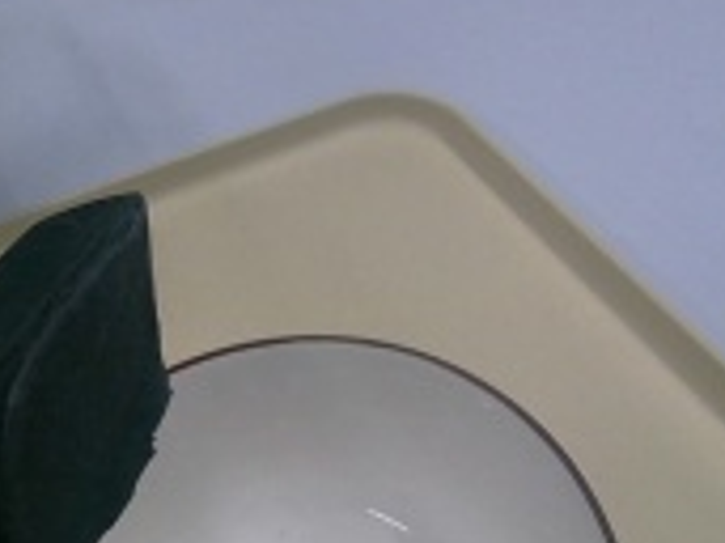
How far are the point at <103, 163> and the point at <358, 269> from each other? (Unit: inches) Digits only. 4.4
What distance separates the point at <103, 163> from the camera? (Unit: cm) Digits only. 34.6
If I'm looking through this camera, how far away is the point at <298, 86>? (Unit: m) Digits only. 0.374
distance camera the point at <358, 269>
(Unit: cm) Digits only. 30.2
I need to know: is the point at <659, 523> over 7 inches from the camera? Yes.
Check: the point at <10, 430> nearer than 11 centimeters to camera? Yes.
